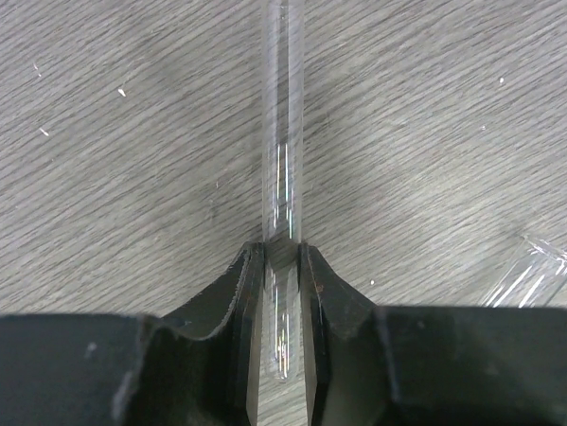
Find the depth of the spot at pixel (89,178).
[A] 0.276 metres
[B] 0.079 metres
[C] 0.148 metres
C
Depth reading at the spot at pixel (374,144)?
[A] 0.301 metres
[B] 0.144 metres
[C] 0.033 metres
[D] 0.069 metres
B
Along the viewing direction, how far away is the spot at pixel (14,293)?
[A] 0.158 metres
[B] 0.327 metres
A
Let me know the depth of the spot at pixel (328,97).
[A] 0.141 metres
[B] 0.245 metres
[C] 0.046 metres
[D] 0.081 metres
A
